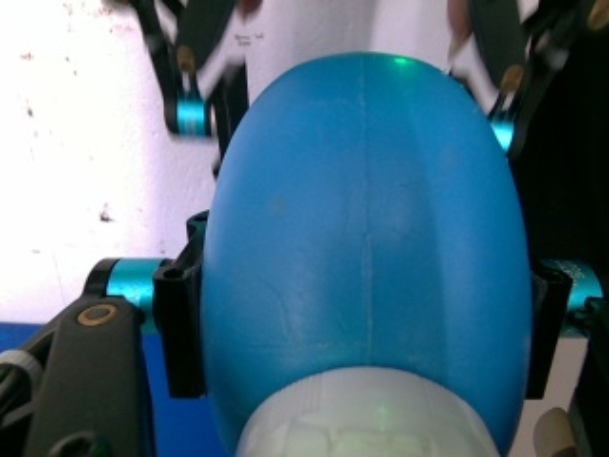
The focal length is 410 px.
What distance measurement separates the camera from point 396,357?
0.211 ft

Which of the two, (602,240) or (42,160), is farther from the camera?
(602,240)

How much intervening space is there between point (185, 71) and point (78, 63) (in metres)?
0.16

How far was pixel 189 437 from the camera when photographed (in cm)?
21.7

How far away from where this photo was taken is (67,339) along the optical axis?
2.60 inches

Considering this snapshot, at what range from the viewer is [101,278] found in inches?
3.36

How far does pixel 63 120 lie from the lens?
252 millimetres

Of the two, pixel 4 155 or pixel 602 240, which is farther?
pixel 602 240

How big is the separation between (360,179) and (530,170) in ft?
1.01

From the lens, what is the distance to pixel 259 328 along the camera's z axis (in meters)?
0.07

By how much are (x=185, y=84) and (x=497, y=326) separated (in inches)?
4.40

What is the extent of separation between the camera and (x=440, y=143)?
73 millimetres

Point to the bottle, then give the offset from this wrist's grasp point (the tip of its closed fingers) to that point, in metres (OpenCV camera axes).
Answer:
(364, 258), offset (-0.001, -0.003, -0.047)

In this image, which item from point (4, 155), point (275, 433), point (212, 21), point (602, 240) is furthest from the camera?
point (602, 240)

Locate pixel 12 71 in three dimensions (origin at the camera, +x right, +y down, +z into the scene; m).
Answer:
(-0.172, -0.093, 0.242)

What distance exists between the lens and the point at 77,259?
0.936 feet

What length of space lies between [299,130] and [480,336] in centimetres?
4.6

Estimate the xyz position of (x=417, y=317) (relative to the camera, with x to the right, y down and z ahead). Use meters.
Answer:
(0.018, 0.014, 0.065)
